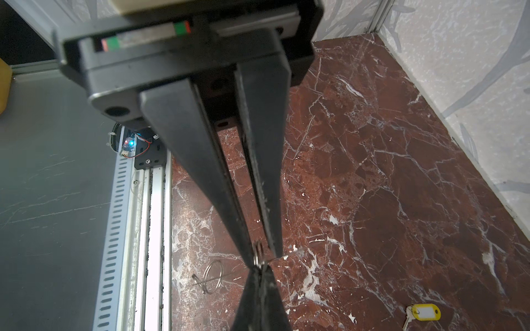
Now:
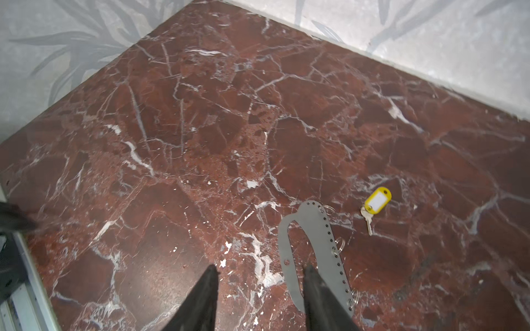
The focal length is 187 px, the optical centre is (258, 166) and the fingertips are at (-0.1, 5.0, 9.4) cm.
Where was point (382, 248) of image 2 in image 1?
out of view
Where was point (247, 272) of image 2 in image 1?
[298, 277]
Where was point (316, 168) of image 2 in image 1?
[389, 248]
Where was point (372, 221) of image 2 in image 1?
[411, 322]
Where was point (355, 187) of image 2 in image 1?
[413, 288]
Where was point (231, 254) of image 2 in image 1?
[293, 256]
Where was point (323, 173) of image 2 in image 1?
[393, 256]
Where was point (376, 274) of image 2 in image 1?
out of view
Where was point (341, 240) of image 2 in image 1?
[378, 313]
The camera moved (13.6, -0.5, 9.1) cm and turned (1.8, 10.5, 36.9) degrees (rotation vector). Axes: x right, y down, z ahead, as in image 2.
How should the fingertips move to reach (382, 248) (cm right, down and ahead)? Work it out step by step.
Match in image 1: out of view, so can't triangulate
Depth ≈ 26.5 cm
Right of the camera ≈ 17.7 cm
Down from the camera ≈ 10.8 cm
Offset = (right, down, depth) - fingertips = (17.7, 10.8, 26.5) - (-0.1, 5.0, 9.4) = (17.8, 5.8, 17.1) cm
Between the fingers? no
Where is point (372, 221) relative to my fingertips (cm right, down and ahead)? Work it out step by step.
Match in image 1: (411, 322)
Lens distortion: small, but non-square pixels can throw off triangulation
Depth ≈ 28.0 cm
Right of the camera ≈ 17.2 cm
Down from the camera ≈ 7.6 cm
Offset = (right, down, depth) - fingertips = (17.2, 7.6, 28.0) - (-0.1, 5.0, 9.4) = (17.3, 2.6, 18.6) cm
Between the fingers? no
